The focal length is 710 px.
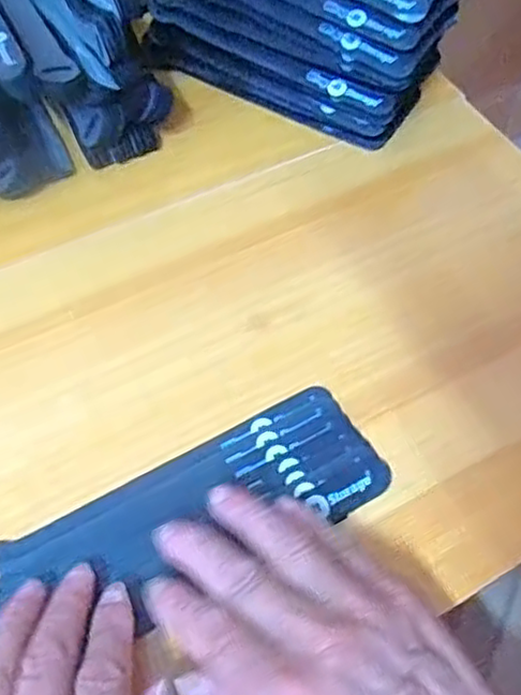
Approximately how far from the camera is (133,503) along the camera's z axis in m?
0.370

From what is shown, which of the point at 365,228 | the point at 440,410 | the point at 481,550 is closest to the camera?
the point at 481,550

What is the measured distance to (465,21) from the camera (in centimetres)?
125.7

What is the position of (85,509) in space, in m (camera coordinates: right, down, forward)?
(-0.089, 0.083, 0.372)

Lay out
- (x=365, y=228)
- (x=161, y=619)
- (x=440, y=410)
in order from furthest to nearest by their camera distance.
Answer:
1. (x=365, y=228)
2. (x=440, y=410)
3. (x=161, y=619)

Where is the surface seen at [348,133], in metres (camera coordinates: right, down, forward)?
(0.064, -0.154, 0.505)

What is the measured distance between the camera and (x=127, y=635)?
0.308 meters

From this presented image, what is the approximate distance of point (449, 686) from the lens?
27.8 cm

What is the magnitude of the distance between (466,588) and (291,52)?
361mm

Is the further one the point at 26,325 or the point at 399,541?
the point at 26,325

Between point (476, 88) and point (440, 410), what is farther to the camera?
point (476, 88)

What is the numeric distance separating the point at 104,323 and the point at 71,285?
0.112 ft

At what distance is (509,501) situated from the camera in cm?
37.6

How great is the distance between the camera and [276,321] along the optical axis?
426 mm

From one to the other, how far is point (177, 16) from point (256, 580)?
0.405m

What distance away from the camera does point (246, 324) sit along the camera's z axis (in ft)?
1.397

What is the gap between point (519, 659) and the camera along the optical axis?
37.3 cm

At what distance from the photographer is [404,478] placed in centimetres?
37.7

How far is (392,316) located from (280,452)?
11.1 centimetres

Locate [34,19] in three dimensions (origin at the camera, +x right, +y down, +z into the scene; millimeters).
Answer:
(-151, -219, 468)

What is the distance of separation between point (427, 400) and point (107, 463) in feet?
0.584

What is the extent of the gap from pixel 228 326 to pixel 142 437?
0.272ft

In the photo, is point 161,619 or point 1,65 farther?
point 1,65
